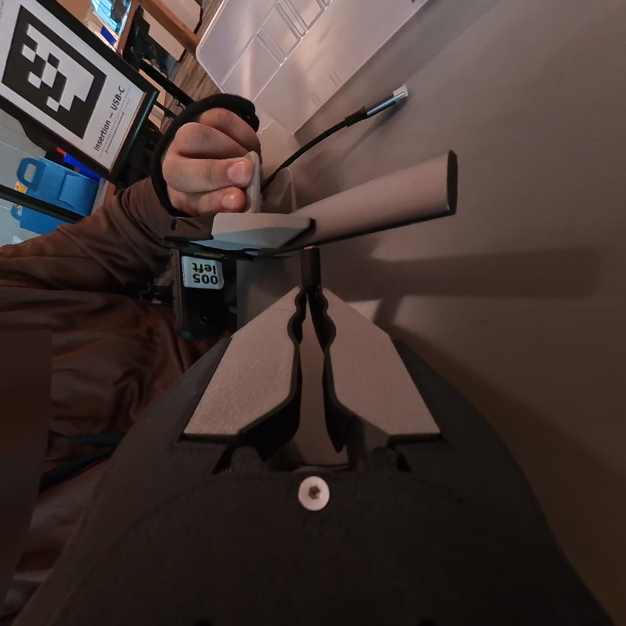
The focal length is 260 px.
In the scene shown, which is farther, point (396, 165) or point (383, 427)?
point (396, 165)

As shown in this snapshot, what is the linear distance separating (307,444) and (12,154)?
4.549m

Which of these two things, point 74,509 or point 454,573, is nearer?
point 454,573

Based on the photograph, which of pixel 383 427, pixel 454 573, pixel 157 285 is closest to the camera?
pixel 454 573

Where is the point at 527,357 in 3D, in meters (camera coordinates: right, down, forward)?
(0.091, 0.019, 0.112)

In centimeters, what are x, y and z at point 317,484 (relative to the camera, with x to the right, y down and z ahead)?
(0.1, 3.4, 5.2)

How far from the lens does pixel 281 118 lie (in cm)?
25.8

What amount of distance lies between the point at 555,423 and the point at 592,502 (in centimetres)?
2.6

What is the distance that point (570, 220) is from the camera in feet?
0.371

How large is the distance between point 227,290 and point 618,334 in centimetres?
26.8

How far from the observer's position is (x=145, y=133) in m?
1.476

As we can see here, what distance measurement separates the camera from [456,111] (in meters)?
0.160

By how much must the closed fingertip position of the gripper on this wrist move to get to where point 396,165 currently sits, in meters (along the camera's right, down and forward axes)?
(0.058, -0.088, 0.028)

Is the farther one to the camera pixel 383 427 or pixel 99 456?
pixel 99 456

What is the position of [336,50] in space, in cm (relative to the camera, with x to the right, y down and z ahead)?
(1.9, -21.4, 21.4)

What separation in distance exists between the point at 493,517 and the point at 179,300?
0.816 ft

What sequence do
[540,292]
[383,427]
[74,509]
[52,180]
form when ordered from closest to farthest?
[383,427]
[540,292]
[74,509]
[52,180]

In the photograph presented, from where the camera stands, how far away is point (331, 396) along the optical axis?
0.240 feet

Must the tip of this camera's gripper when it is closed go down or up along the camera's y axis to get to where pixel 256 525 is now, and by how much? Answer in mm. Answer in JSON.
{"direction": "down", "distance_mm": 51}

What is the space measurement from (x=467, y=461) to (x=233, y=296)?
0.857 ft

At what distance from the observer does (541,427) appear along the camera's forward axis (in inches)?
4.11

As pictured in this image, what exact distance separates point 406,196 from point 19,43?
88.8 cm

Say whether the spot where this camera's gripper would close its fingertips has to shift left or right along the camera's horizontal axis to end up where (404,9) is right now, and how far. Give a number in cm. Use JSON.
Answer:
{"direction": "right", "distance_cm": 6.9}

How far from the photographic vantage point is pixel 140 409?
31.4 centimetres

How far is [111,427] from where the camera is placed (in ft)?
0.989

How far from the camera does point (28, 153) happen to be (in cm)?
289.9

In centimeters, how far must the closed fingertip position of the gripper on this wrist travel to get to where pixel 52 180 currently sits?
214.1
